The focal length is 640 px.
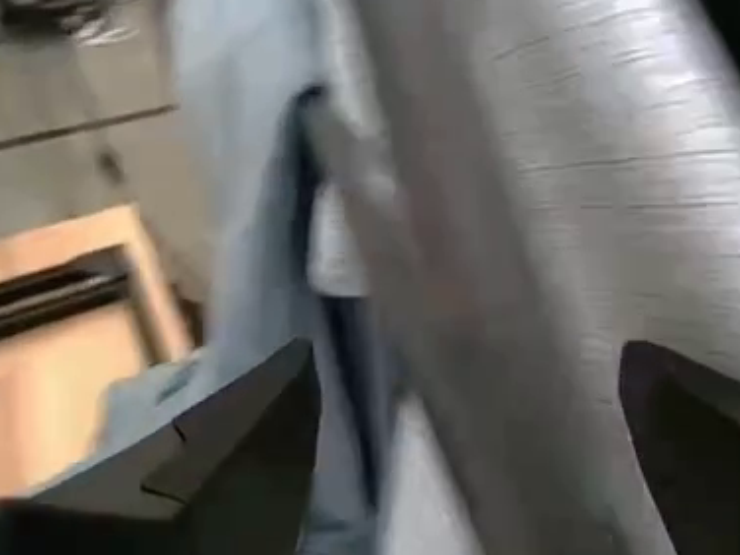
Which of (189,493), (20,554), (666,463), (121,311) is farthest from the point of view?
(121,311)

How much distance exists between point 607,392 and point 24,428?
628mm

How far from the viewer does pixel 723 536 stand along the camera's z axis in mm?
76

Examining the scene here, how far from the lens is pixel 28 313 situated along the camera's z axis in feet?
2.35

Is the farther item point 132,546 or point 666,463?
point 666,463

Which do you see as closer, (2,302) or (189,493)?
(189,493)

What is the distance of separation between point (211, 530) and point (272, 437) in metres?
0.02

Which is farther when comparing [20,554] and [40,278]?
[40,278]

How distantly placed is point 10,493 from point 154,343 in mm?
182

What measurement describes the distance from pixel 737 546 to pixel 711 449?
0.037ft

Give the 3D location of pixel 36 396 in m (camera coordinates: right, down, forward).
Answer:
(-0.323, 0.115, 0.644)

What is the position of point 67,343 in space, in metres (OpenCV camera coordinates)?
(-0.316, 0.069, 0.693)

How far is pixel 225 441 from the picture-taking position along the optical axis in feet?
0.23

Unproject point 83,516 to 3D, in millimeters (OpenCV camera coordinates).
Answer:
(-18, 15, 42)

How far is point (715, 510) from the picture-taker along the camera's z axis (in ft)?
0.25

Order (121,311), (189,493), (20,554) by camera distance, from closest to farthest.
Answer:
(20,554), (189,493), (121,311)

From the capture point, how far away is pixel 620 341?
0.365 feet

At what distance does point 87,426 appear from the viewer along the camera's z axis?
2.016 feet

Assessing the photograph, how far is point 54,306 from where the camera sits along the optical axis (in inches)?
28.52

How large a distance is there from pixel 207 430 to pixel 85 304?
0.72 meters

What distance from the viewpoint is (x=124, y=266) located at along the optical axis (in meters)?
0.76

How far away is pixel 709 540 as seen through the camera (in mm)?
79

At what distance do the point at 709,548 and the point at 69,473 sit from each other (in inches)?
23.55
